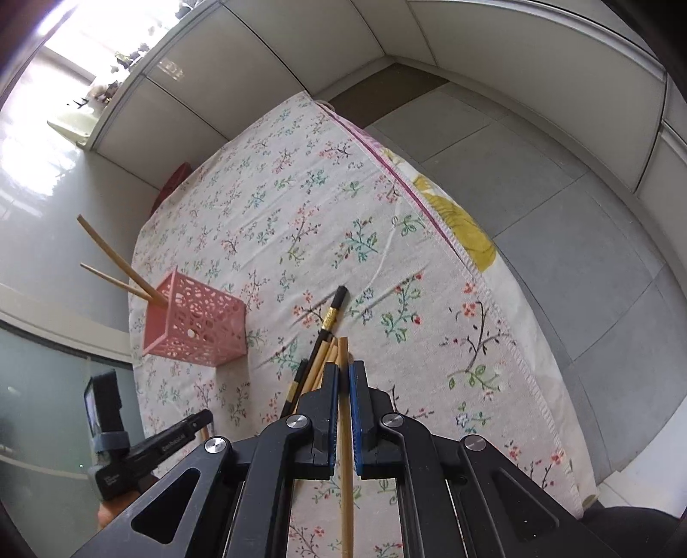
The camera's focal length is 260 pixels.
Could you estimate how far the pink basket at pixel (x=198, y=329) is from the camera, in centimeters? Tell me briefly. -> The camera sees the pink basket at pixel (x=198, y=329) at a depth of 22 centimeters.
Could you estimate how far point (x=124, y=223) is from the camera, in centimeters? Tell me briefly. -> The camera sees point (x=124, y=223) at a depth of 68 centimeters.
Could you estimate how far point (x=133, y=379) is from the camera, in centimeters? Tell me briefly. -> The camera sees point (x=133, y=379) at a depth of 42 centimeters.
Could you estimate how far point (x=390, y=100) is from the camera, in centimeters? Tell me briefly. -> The camera sees point (x=390, y=100) at a depth of 75 centimeters.
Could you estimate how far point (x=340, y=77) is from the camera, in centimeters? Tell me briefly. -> The camera sees point (x=340, y=77) at a depth of 83 centimeters.
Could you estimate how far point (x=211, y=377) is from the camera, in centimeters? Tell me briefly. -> The camera sees point (x=211, y=377) at a depth of 29 centimeters.
